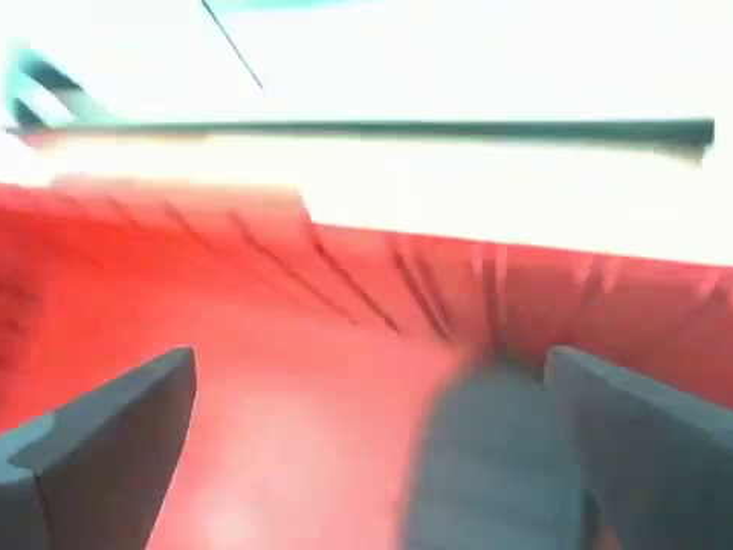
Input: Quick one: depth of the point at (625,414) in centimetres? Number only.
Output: 8.6
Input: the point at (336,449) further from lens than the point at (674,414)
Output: yes
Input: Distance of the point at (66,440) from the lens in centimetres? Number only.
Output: 6.0
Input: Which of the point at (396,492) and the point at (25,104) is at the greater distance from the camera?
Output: point at (25,104)
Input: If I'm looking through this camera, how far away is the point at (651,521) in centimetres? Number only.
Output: 8.1
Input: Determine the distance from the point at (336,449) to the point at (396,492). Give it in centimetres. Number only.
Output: 4.8
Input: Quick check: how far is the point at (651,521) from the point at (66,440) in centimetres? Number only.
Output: 8.8
